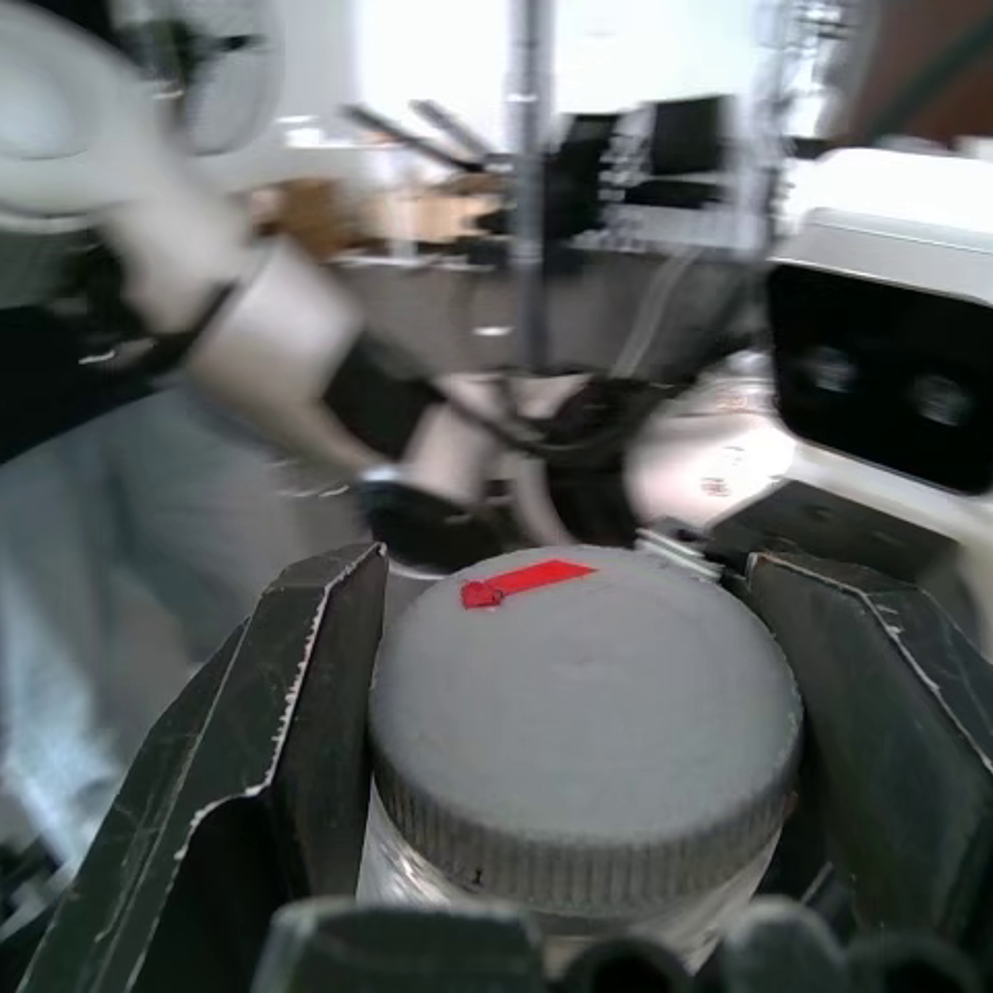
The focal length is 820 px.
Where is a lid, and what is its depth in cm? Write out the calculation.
Location: (588, 714)
Opposite edges: (371, 732), (799, 732)
Span in pixels = 799 - 371 = 428 px
True span ≈ 4.2 cm
Distance = focal length · true span / span in pixels = 820 · 4.2 / 428 = 8.0 cm
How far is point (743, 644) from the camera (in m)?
0.09
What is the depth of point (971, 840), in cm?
6.1
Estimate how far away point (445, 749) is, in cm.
7.8
